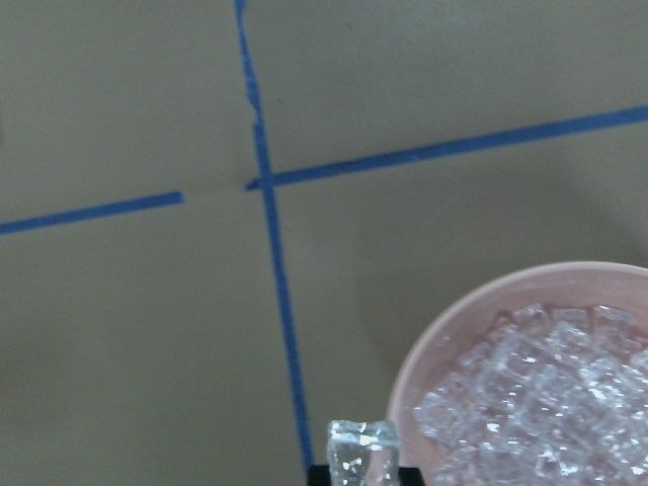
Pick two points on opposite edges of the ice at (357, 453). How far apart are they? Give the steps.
Actual span ≈ 2.2 cm
Edge pixels: (328, 453), (398, 453)
Span in pixels = 398 - 328 = 70 px
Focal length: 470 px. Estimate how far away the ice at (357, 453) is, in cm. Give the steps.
Depth = focal length × actual span / span in pixels = 470 × 2.2 / 70 = 14.8 cm
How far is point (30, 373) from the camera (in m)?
0.415
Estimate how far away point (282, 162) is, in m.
0.363
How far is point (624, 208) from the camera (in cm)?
31.4
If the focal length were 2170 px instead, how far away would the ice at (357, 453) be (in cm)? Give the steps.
Depth = focal length × actual span / span in pixels = 2170 × 2.2 / 70 = 68.2 cm
